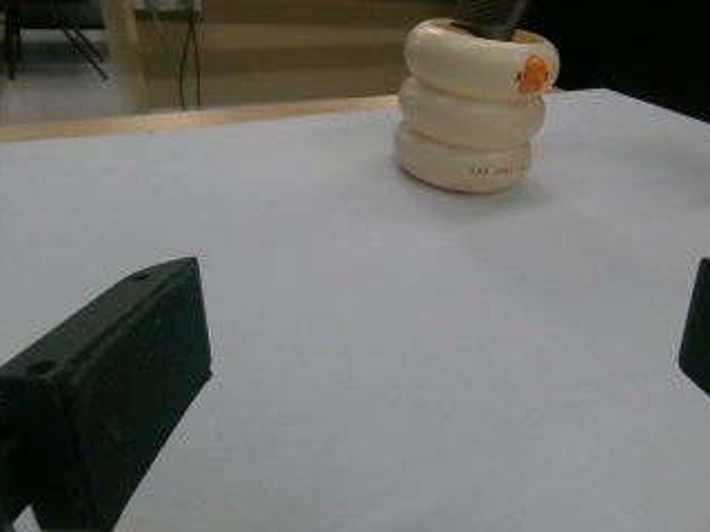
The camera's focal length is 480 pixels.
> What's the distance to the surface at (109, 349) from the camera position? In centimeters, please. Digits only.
6.4
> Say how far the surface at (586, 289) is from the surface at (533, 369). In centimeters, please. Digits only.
7.5
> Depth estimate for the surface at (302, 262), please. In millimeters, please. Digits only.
246
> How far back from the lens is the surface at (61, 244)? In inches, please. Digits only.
9.6
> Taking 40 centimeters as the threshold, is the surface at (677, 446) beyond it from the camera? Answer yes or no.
No
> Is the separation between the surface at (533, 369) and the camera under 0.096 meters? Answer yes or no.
No
